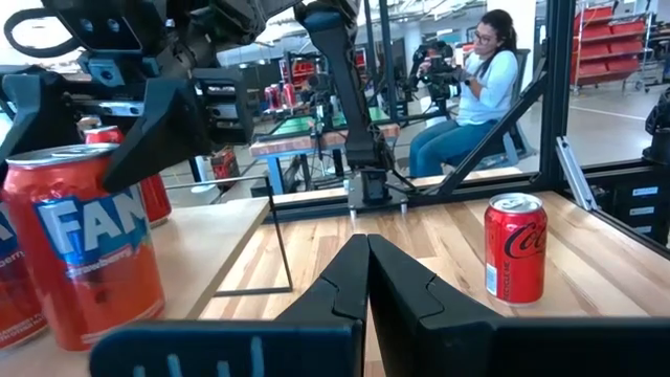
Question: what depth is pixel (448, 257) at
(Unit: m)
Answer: 0.526 metres

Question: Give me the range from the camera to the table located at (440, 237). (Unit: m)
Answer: 0.587 metres

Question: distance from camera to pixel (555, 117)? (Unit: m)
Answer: 0.650 metres

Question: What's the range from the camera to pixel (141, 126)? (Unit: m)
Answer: 0.206 metres

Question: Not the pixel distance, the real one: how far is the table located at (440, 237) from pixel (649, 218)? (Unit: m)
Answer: 0.493 metres

